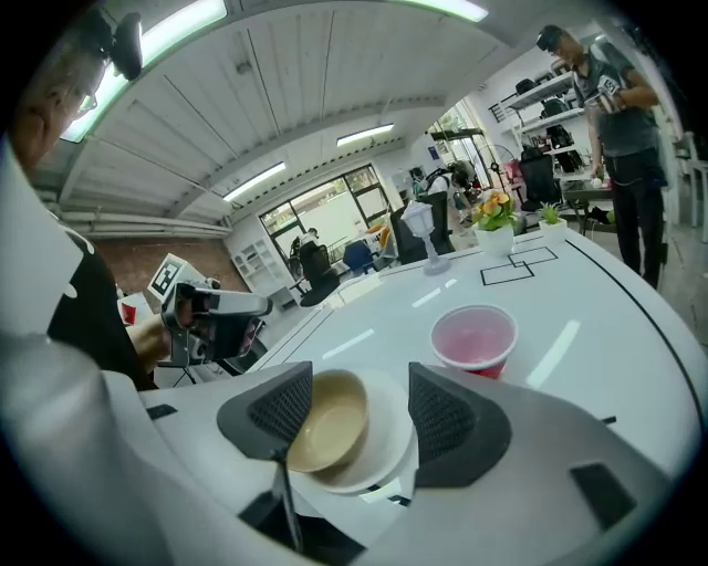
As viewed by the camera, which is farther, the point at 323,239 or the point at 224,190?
the point at 323,239

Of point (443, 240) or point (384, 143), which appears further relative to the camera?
point (384, 143)

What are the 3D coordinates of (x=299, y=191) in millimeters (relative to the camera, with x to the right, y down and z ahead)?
(-1351, -2279, 3748)

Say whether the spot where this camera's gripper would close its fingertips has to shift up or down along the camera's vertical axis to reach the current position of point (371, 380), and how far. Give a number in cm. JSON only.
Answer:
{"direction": "down", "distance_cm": 7.8}

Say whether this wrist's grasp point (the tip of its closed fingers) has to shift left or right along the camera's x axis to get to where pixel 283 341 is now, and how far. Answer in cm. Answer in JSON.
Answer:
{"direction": "left", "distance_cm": 20.7}

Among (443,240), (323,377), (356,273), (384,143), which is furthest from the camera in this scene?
(384,143)

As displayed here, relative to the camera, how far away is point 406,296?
1.250ft

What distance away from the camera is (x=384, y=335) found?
29.6 cm

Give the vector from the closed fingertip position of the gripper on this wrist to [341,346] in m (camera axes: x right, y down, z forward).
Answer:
(-0.018, 0.076, 0.219)

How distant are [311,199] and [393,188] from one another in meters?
2.114

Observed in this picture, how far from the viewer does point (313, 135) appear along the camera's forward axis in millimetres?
2211

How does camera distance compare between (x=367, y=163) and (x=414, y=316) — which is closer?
(x=414, y=316)

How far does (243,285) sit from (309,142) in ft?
11.315

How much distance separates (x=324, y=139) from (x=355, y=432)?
3.733 m

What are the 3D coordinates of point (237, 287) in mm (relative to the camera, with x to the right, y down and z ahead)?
(-2672, 113, 3387)

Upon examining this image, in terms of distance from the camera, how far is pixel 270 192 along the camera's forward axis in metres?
3.570

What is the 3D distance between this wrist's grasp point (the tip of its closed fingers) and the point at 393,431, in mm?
107

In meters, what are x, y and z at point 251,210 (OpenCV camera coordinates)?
(-2.516, -1.796, 3.564)

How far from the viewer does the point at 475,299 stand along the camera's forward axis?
253 mm

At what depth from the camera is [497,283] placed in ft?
0.825

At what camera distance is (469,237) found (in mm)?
1976

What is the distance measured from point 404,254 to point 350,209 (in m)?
3.281

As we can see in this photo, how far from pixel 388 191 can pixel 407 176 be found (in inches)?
25.87

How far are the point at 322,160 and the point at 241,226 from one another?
252.4 cm

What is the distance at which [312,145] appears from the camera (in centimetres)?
254.0

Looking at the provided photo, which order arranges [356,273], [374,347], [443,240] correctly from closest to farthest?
[374,347] → [443,240] → [356,273]

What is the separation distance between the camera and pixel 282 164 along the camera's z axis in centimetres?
227.9
